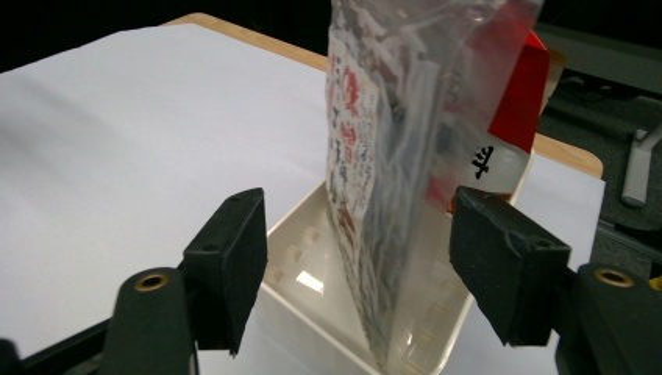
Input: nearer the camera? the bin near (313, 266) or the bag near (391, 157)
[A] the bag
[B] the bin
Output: [A]
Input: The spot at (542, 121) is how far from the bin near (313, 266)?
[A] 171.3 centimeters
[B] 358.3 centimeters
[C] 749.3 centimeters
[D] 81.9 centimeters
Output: [A]
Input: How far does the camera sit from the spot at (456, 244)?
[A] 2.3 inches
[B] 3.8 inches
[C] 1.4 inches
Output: [B]
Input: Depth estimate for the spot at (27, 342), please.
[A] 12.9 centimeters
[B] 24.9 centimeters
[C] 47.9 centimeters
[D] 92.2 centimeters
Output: [B]
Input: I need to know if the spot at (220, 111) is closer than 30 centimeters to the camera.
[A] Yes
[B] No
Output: [B]
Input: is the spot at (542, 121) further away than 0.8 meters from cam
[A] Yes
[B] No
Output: [A]
